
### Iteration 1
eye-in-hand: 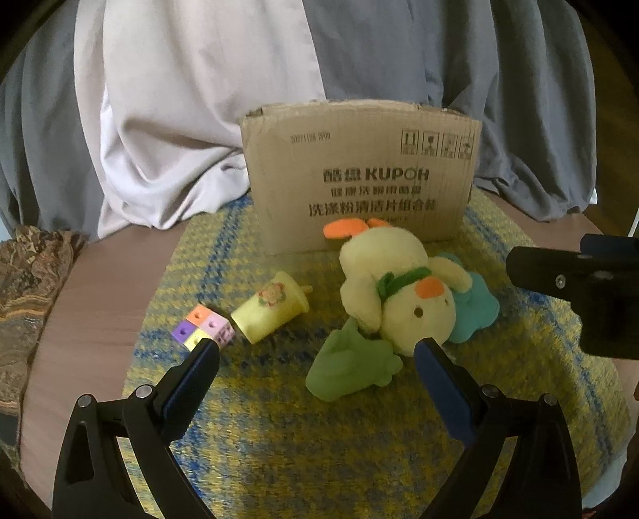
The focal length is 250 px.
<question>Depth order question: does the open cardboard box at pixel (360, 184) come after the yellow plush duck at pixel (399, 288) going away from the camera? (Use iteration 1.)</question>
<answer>yep</answer>
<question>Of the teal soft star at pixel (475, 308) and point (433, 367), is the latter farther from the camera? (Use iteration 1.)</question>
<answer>nope</answer>

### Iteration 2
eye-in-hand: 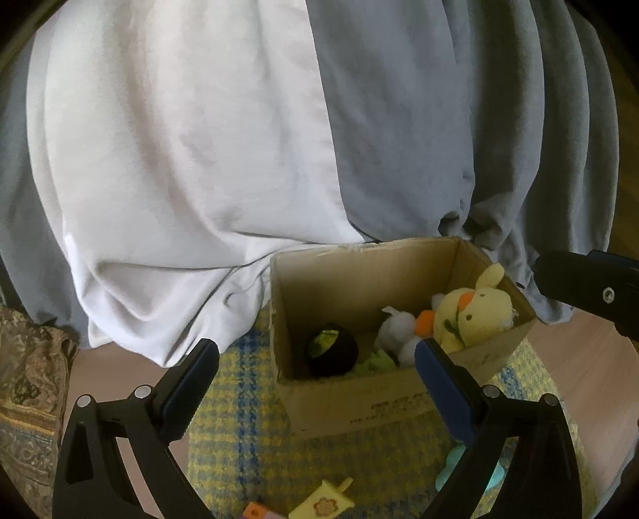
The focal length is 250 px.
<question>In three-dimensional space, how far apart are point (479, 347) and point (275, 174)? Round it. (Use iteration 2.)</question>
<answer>around 27 cm</answer>
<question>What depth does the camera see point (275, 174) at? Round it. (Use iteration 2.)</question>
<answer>around 28 cm</answer>

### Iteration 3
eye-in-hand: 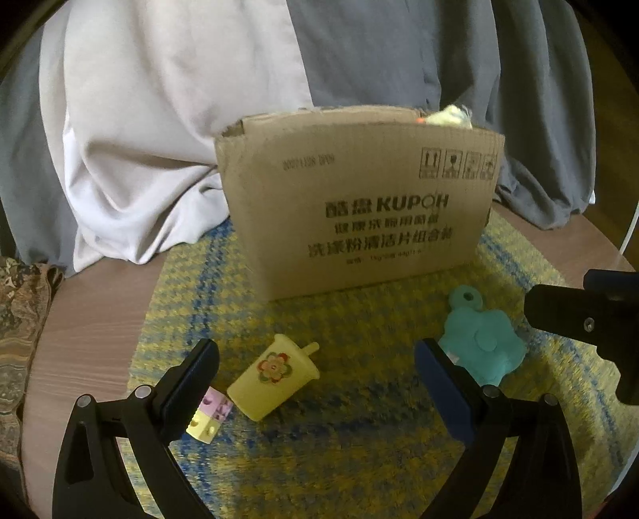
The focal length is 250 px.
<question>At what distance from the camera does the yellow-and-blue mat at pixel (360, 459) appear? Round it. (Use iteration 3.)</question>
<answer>around 12 cm</answer>
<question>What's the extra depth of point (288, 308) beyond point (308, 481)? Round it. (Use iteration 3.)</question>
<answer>around 11 cm</answer>
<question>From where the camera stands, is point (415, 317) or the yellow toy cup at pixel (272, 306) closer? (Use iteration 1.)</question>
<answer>point (415, 317)</answer>
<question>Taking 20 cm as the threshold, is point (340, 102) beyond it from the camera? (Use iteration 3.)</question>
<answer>yep</answer>
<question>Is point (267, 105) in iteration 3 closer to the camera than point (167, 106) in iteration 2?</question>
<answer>nope</answer>
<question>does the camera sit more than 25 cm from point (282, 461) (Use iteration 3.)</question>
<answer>nope</answer>
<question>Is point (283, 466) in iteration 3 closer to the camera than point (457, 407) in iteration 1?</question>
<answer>nope</answer>
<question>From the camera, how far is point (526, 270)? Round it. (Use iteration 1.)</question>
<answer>around 8 cm</answer>
